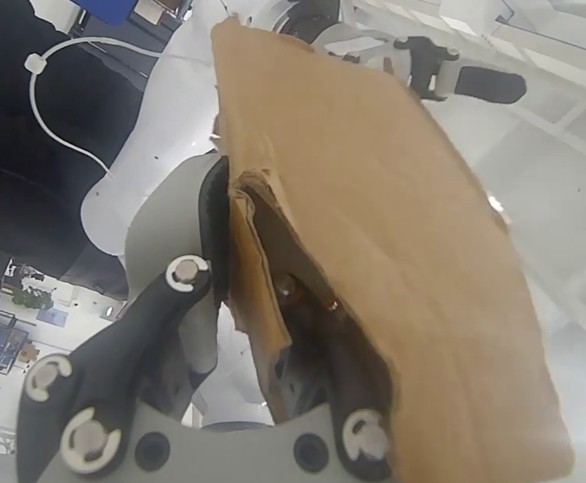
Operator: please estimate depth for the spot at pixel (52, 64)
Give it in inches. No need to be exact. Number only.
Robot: 24
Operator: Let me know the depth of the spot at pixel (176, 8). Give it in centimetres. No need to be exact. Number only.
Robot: 57
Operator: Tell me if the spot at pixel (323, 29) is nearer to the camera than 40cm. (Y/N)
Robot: Y
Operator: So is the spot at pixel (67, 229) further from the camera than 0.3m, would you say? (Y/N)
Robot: Y
